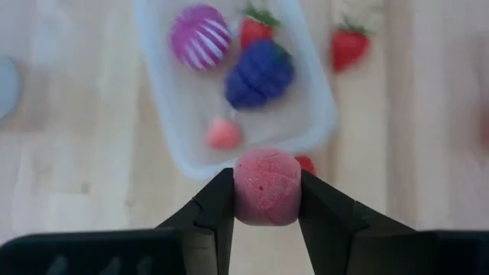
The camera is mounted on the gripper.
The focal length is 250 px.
Going from the top of the image toward the bottom, which do you get to later: the dark purple berry at pixel [260, 72] or the tupperware at pixel [294, 114]? Format: JSON
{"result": "the tupperware"}
In a mirrored copy of this image, which would be further left, the tupperware at pixel [294, 114] or the purple striped ball at pixel [200, 36]? Format: JSON
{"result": "the tupperware"}
If y grows downward from the top of the photo, does the small pink round fruit at pixel [266, 186] have a smaller y than the dark purple berry at pixel [260, 72]? Format: JSON
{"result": "no"}
Quick one: tapping the purple striped ball at pixel [200, 36] to move it farther from the tupperware at pixel [294, 114]. right or left side, as seen in the image? Format: JSON
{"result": "right"}
